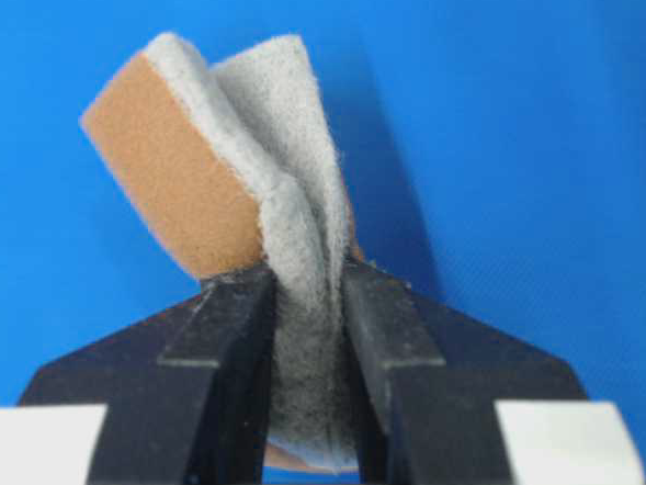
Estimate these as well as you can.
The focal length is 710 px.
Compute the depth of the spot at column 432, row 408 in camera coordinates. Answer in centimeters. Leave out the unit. 7.4
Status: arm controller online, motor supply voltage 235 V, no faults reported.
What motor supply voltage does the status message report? 235 V
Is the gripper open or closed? The gripper is closed around the folded orange and grey item.
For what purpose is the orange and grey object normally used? Wiping and cleaning surfaces
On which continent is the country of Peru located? Peru is located in South America.
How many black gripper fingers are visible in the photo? Two fingers
